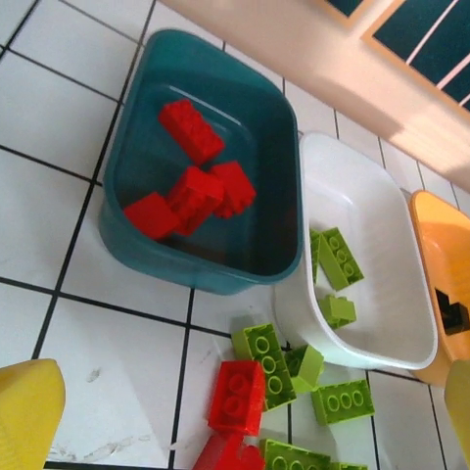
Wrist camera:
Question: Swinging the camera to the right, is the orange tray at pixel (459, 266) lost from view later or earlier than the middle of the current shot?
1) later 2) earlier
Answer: 1

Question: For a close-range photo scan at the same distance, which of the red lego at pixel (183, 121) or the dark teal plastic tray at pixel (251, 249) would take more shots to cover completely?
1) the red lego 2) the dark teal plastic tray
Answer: 2

